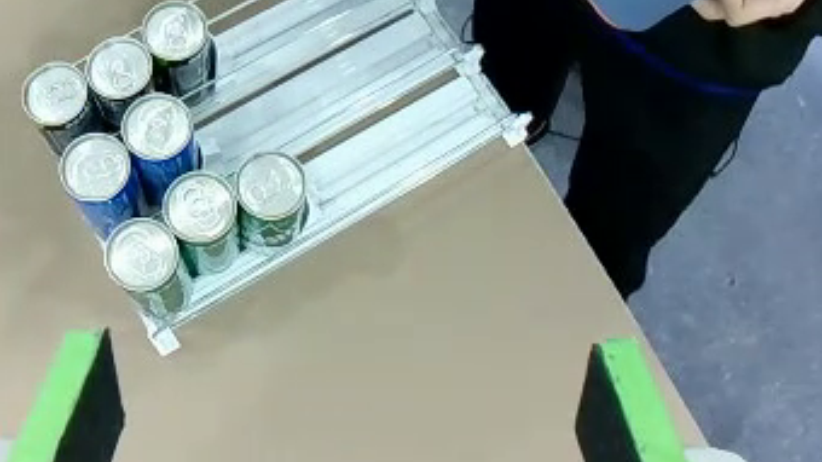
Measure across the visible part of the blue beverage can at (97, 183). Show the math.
True span ≈ 4.7 cm
Opposite edges: (75, 199), (129, 162)
Apparent span = √((129 - 75)² + (199 - 162)²) = 65 px
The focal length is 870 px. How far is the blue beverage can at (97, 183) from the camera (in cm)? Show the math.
Distance = focal length · true span / apparent span = 870 · 4.7 / 65 = 62.9 cm
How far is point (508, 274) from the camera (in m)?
0.74
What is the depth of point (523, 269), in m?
0.74
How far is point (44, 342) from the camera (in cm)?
69.2
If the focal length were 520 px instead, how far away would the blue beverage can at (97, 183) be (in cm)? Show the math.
Distance = focal length · true span / apparent span = 520 · 4.7 / 65 = 37.6 cm
